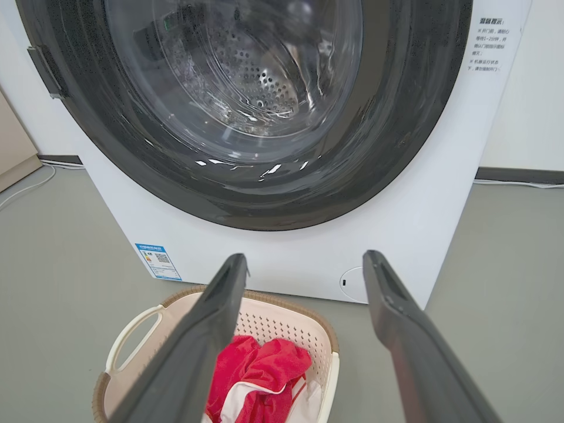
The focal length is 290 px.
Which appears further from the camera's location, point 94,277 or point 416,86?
point 94,277

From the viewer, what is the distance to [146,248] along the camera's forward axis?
609 mm

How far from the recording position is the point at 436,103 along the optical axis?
0.973ft

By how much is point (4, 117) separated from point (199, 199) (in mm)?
1162

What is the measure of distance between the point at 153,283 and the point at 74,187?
74.7cm

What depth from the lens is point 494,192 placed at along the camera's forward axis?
2.719 feet

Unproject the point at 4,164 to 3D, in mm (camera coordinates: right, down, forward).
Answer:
(-1061, -179, 1145)

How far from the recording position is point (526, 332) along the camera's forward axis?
47.1cm

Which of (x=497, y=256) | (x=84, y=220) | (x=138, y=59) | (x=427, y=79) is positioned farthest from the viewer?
(x=84, y=220)

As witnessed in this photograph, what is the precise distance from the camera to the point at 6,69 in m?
1.05

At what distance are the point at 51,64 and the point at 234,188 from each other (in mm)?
283

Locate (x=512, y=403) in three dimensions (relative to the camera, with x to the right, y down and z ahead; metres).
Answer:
(0.350, 0.291, 0.383)

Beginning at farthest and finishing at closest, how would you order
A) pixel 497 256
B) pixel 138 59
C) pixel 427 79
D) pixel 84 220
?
pixel 84 220, pixel 497 256, pixel 138 59, pixel 427 79

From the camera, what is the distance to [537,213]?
28.59 inches

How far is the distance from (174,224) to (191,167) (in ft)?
0.46

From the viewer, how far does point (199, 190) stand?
1.539 ft

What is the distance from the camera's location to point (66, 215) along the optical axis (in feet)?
3.48

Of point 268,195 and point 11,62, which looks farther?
point 11,62

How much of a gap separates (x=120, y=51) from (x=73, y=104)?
0.10 m

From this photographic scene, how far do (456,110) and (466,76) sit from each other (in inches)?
1.34

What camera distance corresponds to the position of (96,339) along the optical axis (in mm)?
614

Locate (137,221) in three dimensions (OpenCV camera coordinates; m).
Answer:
(-0.276, 0.019, 0.570)

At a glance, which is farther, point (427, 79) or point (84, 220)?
point (84, 220)
